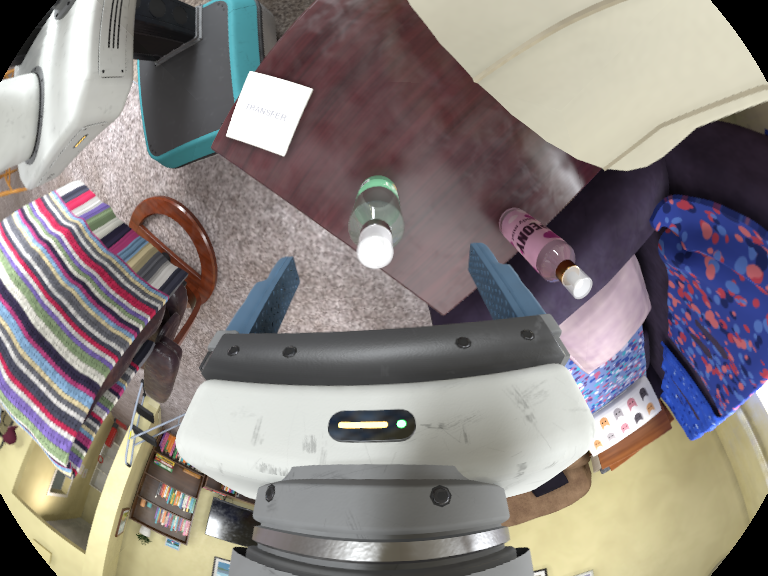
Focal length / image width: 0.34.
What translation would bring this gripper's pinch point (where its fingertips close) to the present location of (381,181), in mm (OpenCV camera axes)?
(-1, -102, 112)

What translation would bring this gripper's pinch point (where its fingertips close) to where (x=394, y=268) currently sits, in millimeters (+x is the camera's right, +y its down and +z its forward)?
(17, -13, 226)

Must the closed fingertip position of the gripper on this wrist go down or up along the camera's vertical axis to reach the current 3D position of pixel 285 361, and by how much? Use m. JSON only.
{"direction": "down", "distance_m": 0.037}

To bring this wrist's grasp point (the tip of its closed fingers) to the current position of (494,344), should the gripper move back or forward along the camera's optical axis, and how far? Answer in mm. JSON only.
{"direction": "back", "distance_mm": 94}

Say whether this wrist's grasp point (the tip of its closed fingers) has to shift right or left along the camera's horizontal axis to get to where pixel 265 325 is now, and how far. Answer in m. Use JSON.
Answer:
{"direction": "left", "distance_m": 0.055}

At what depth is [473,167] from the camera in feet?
0.998

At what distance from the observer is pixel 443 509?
3.1 cm

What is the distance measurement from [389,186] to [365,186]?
0.085ft

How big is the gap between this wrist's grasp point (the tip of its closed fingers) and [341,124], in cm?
22.0

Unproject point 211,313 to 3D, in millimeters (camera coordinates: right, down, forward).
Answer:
(-920, 136, 1187)

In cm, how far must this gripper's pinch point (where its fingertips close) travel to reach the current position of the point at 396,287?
94.4

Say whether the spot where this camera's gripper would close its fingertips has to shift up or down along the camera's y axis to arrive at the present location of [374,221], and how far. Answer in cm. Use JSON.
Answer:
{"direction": "up", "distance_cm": 3.4}

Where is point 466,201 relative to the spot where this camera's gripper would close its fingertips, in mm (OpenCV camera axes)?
(113, -101, 168)

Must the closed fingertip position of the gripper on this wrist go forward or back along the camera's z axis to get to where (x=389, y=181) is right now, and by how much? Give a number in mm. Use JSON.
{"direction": "forward", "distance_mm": 132}

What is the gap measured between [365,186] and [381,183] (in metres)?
0.018

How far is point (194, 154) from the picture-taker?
21.99 inches

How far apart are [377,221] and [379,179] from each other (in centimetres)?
11.7

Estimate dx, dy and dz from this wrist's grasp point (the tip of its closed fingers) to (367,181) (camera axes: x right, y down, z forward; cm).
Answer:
(-1.8, -10.9, 12.7)

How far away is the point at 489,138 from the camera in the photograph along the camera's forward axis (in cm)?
28.1

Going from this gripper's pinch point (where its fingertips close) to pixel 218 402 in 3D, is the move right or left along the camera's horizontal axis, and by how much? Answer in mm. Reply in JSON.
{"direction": "left", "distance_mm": 43}
